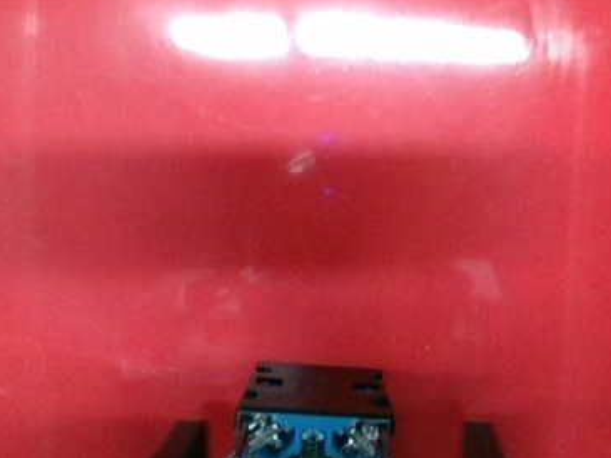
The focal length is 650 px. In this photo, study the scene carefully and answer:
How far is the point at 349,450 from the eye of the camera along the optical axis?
0.137 m

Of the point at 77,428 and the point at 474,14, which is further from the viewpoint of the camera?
the point at 77,428

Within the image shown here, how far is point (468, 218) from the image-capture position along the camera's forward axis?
158 millimetres

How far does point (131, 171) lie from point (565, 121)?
0.106 meters

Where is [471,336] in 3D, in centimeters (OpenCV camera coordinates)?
(4.3, 2.8, 16.3)

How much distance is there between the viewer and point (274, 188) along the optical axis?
0.522ft

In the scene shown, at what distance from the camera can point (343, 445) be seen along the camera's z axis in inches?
5.40

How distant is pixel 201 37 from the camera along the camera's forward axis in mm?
154

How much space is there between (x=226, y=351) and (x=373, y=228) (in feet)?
0.159

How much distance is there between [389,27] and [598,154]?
6.1cm

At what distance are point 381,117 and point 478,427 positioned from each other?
0.252 ft

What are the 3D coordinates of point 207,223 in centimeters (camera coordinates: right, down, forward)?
(-2.3, -0.2, 16.1)

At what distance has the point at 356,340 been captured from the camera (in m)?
0.165

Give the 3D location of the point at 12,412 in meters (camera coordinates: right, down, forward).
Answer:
(-0.073, 0.046, 0.172)

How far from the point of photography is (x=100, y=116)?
0.519 feet

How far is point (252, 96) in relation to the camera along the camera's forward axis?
0.156 m

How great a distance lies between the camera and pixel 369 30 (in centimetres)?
15.2
